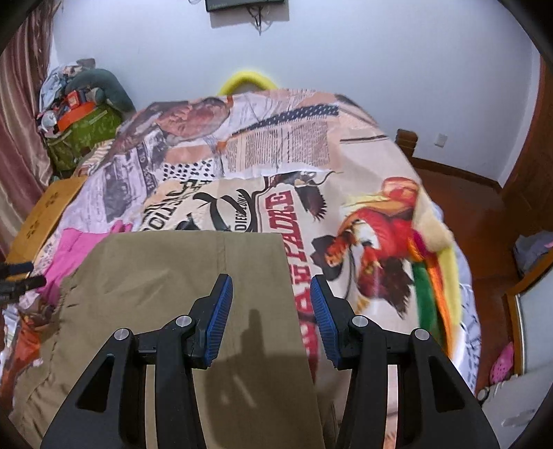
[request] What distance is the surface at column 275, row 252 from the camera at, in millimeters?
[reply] 214mm
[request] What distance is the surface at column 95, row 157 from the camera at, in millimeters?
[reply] 634mm
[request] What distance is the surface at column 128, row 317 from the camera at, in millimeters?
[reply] 132mm
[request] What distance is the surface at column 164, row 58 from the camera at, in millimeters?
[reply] 871mm
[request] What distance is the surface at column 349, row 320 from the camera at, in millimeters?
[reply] 76mm
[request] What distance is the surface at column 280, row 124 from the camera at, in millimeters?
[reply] 351mm
